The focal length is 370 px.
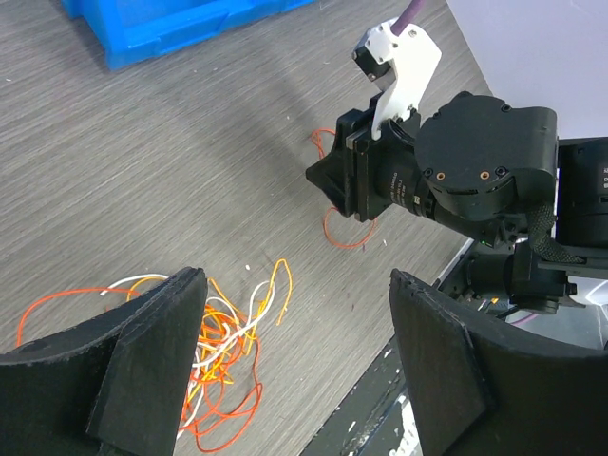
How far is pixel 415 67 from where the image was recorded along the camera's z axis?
10.24 inches

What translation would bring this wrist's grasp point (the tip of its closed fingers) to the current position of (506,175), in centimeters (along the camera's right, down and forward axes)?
(10.5, -4.6, 3.7)

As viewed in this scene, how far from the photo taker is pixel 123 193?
12.92 inches

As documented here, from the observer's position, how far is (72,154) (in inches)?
12.24

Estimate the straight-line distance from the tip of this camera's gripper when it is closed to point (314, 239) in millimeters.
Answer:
273

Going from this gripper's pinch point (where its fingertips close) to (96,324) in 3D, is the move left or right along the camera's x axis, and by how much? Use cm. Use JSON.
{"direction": "left", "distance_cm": 4.6}

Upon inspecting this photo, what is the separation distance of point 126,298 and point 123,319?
0.835ft

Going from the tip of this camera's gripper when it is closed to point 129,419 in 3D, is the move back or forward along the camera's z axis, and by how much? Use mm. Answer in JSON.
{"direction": "back", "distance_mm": 67}

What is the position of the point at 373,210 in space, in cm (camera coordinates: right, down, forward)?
(6.1, -1.7, 33.1)

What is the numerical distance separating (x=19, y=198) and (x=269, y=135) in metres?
0.232

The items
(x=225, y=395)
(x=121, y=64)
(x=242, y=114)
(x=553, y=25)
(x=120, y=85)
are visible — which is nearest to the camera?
(x=121, y=64)

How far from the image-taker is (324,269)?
424 mm

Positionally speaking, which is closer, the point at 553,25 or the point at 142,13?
the point at 142,13

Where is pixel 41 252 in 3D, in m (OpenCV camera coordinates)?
(-0.210, 0.018, 0.294)

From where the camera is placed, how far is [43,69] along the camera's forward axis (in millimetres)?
306

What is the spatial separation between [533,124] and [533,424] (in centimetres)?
16.8

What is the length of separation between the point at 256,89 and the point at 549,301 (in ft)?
1.339

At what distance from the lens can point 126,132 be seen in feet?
1.093

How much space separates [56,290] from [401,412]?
39.8cm

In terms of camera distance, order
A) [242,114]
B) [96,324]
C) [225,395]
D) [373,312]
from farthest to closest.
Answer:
[373,312]
[242,114]
[225,395]
[96,324]

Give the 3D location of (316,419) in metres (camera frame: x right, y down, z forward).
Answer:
(0.013, 0.206, 0.403)

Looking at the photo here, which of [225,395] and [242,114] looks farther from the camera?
[242,114]

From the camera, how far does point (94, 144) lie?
32.0 cm

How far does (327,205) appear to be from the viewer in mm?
434

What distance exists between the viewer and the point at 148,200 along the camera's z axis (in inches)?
13.30

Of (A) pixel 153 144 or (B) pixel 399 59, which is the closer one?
(B) pixel 399 59

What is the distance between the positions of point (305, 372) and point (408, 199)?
0.225m
